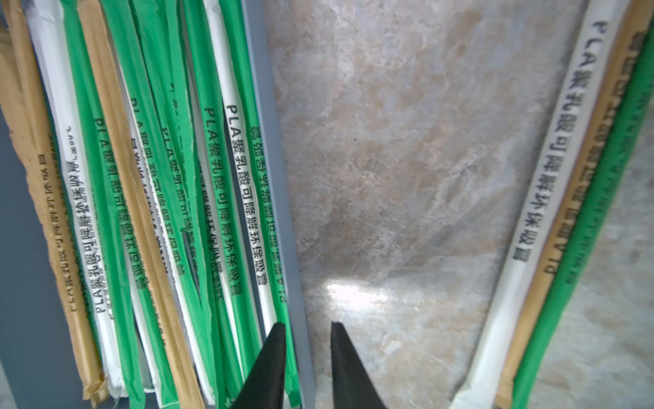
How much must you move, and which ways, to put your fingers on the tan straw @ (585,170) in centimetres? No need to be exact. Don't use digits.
right by eleven centimetres; up by six centimetres; forward by three centimetres

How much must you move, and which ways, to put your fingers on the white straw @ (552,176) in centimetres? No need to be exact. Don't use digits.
right by ten centimetres; up by five centimetres; forward by three centimetres

